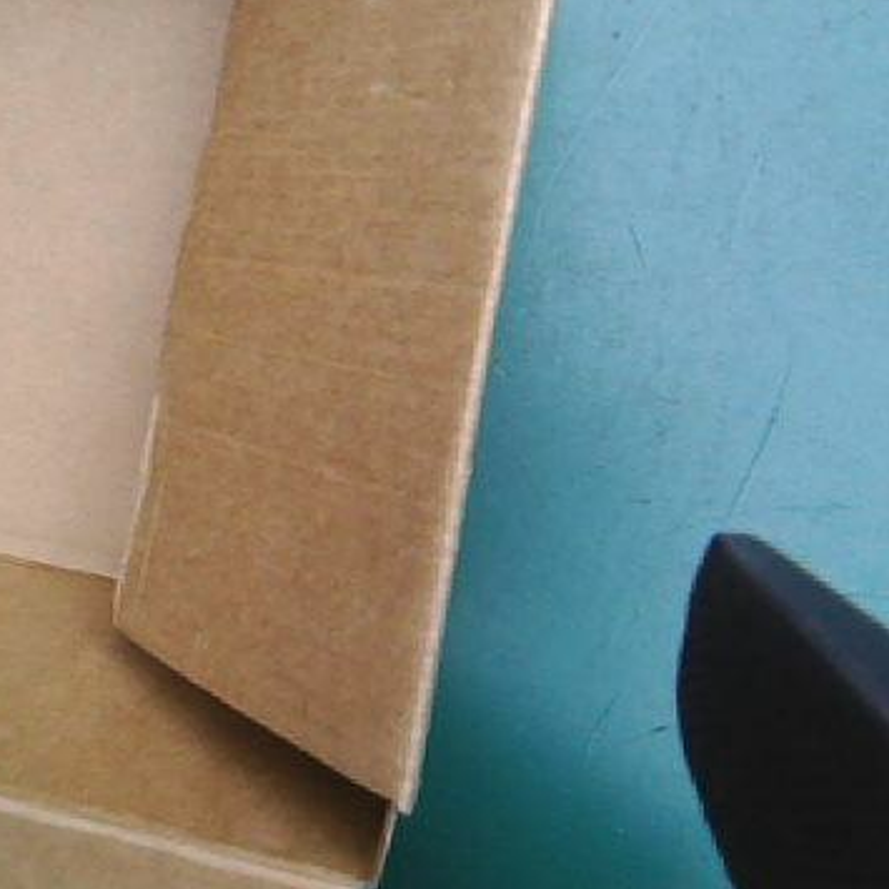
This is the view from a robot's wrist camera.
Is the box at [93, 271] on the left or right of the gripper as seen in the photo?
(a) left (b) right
a
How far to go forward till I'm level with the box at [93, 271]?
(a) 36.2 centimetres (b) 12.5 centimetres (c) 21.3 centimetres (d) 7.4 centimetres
c
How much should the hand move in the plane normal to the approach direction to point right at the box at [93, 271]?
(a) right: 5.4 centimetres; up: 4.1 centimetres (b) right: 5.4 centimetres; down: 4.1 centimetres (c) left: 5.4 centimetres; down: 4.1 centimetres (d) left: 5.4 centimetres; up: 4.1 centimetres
c
